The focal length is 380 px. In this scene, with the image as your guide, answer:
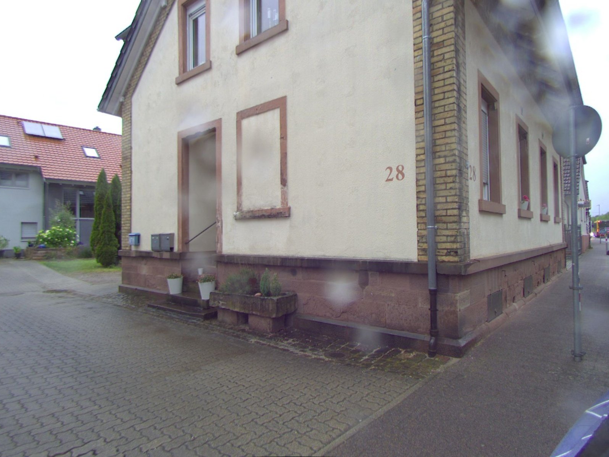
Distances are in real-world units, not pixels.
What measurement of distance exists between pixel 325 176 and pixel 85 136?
30797 millimetres

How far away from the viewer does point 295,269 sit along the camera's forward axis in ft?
21.1

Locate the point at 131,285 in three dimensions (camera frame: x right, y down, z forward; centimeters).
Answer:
(-469, 148, 1014)

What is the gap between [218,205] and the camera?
306 inches

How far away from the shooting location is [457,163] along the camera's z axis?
4.73m

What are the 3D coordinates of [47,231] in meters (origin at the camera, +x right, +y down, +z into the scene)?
(-14.68, 0.16, 21.19)

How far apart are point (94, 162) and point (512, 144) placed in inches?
1115

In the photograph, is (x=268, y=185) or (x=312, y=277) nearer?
(x=312, y=277)

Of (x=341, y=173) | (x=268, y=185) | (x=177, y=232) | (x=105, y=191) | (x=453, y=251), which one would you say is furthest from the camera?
(x=105, y=191)

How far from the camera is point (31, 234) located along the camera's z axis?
80.7 ft

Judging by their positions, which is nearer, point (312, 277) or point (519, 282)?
point (312, 277)

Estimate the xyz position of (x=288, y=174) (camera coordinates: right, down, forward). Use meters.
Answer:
(-0.28, -0.90, 6.59)

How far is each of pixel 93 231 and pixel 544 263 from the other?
17332mm

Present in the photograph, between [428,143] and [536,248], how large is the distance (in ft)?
17.3

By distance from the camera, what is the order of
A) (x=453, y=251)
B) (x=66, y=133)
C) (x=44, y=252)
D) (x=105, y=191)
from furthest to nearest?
(x=66, y=133)
(x=44, y=252)
(x=105, y=191)
(x=453, y=251)

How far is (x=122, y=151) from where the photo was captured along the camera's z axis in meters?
10.5

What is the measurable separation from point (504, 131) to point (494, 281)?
264 cm

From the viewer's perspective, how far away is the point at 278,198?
674 centimetres

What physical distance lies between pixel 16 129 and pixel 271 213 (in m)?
29.2

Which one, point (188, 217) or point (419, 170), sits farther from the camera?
point (188, 217)

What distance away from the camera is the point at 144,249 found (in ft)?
32.2

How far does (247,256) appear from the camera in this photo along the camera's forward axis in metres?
7.08

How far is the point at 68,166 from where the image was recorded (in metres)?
25.7
